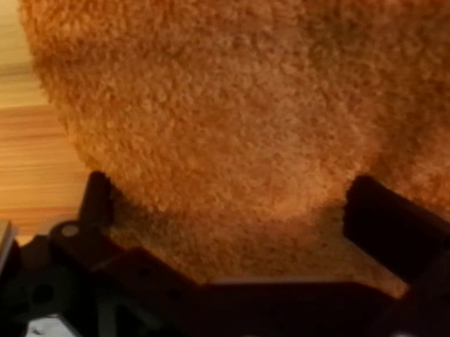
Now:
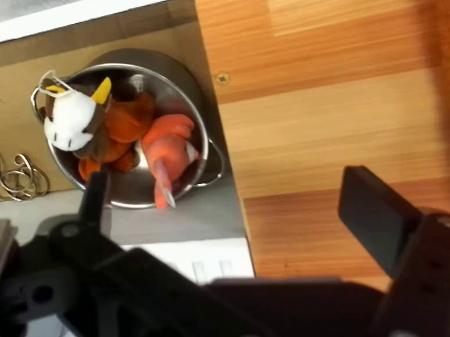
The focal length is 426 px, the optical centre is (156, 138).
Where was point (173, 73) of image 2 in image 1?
out of view
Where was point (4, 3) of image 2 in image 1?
out of view
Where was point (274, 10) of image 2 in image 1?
out of view
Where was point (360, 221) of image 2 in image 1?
on the gripper
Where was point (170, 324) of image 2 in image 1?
on the gripper
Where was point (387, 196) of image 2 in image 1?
on the gripper
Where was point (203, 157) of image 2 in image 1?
out of view
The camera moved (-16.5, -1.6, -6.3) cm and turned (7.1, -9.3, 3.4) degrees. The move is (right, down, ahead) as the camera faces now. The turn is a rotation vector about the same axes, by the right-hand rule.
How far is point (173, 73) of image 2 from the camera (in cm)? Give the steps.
In image 1: out of view, so can't triangulate
Depth ≈ 28.7 cm
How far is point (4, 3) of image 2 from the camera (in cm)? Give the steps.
In image 1: out of view, so can't triangulate
Depth ≈ 86.7 cm
